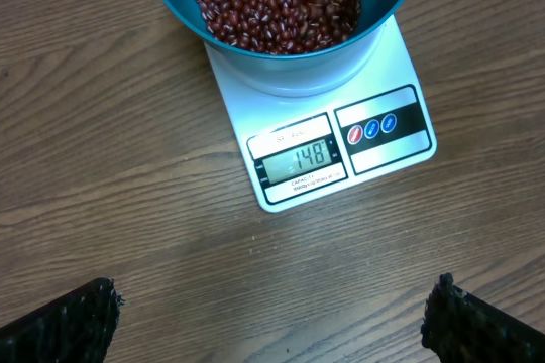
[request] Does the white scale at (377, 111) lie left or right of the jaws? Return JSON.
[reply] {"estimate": "right"}
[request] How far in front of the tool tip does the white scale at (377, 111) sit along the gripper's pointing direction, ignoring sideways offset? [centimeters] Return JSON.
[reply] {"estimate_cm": 18.8}
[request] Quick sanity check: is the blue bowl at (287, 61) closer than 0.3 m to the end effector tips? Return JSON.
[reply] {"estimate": true}
